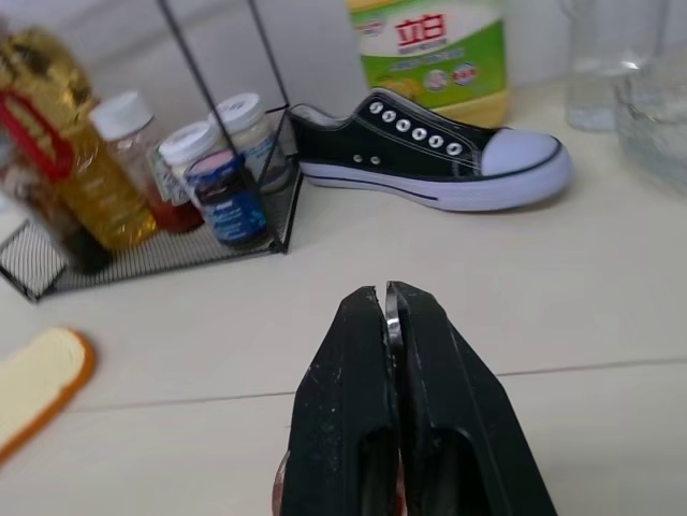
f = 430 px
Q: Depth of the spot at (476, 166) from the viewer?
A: about 33.3 centimetres
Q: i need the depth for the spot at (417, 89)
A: about 41.8 centimetres
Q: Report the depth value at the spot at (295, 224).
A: about 41.9 centimetres
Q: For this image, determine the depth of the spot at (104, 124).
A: about 39.4 centimetres
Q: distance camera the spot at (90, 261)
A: about 45.0 centimetres
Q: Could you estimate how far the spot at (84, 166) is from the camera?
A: about 42.6 centimetres
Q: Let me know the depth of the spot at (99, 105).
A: about 41.1 centimetres
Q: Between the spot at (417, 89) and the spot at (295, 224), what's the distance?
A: about 17.8 centimetres
